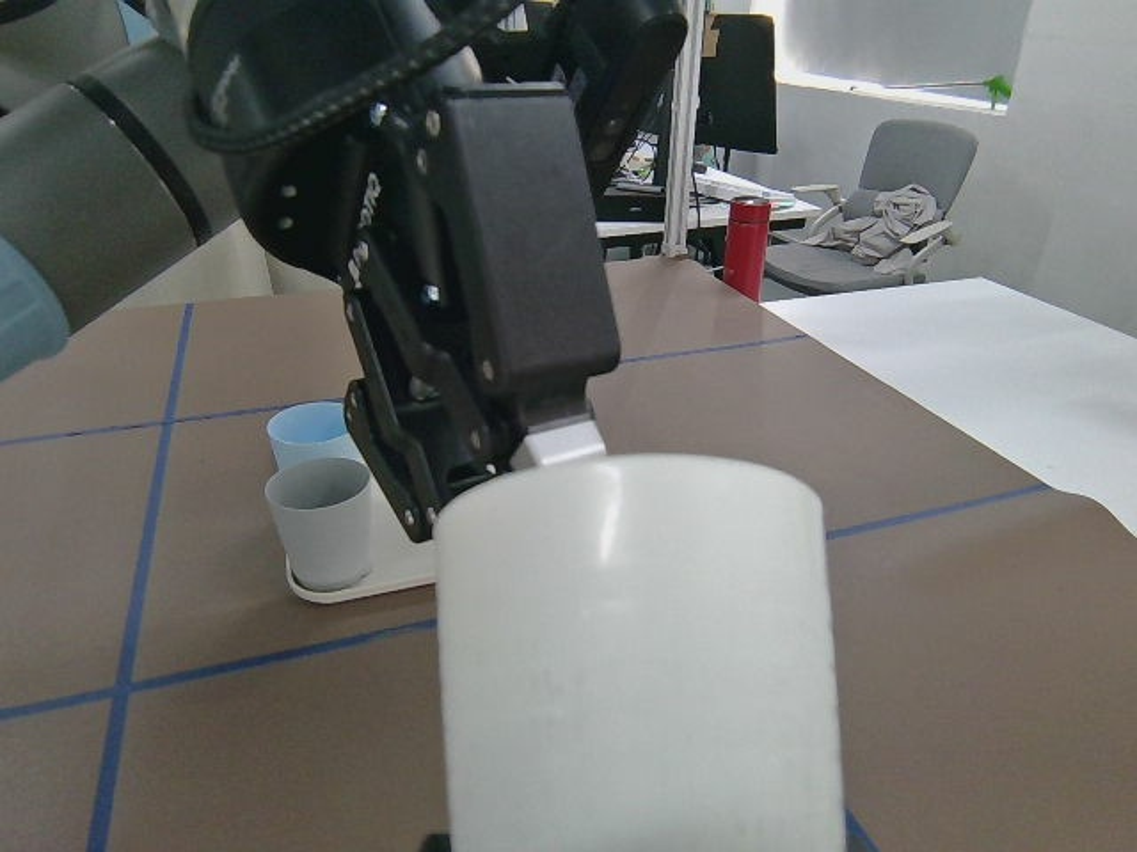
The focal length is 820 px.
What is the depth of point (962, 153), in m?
2.707
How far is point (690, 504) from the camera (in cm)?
14.8
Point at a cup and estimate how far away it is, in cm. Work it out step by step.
Pixel: (325, 567)
Opposite edges: (309, 460), (351, 585)
Apparent size = sqrt((351 - 309)^2 + (585 - 460)^2) = 132 px
Real size ≈ 10.2 cm
Depth = focal length * real size / apparent size = 820 * 10.2 / 132 = 63.4 cm
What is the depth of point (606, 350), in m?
0.189
